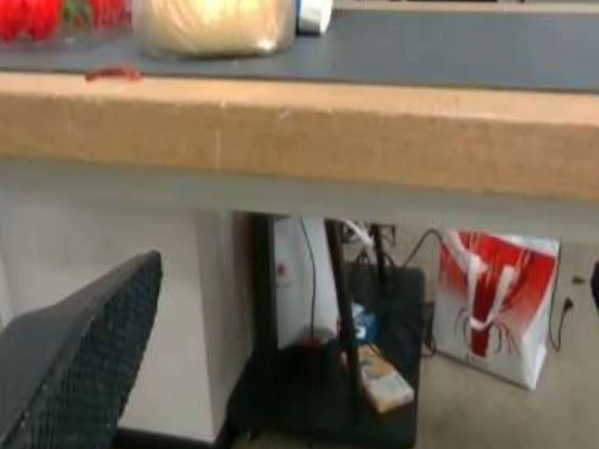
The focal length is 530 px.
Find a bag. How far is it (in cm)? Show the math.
Pixel: (496, 284)
Endpoints: (435, 304), (548, 315)
Apparent span = √((548 - 435)² + (315 - 304)²) = 114 px
True span ≈ 27.9 cm
Depth = focal length · true span / apparent span = 530 · 27.9 / 114 = 129.7 cm
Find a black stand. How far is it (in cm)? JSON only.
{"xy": [301, 388], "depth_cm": 119.7}
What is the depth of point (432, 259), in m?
1.893
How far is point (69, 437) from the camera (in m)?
0.079
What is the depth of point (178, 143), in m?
0.191
